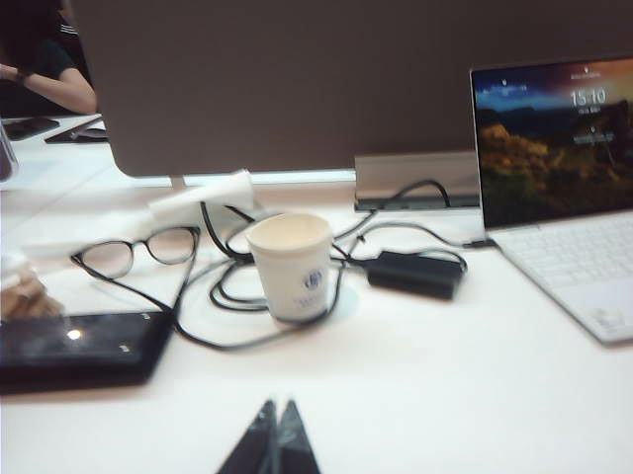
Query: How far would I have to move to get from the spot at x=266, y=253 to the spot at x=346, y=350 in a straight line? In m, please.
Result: The estimated distance from the spot at x=346, y=350 to the spot at x=266, y=253 is 0.109 m.
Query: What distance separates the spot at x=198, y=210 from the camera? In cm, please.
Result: The spot at x=198, y=210 sits 58.6 cm from the camera.
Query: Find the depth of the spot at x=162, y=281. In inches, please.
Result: The estimated depth of the spot at x=162, y=281 from the camera is 20.2 in.
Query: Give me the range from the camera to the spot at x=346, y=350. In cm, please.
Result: From the lens, the spot at x=346, y=350 is about 38.7 cm away.
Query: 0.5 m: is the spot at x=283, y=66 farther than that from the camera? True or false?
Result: true
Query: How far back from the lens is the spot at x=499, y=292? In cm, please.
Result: Seen from the camera, the spot at x=499, y=292 lies at a depth of 44.8 cm.
